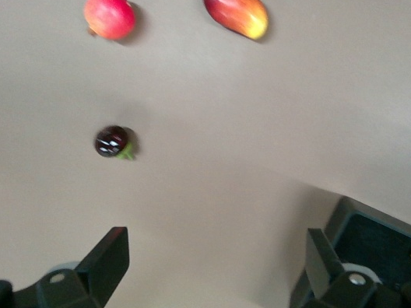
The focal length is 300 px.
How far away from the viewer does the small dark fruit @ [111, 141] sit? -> 530 mm.
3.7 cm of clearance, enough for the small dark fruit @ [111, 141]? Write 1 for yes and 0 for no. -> 0
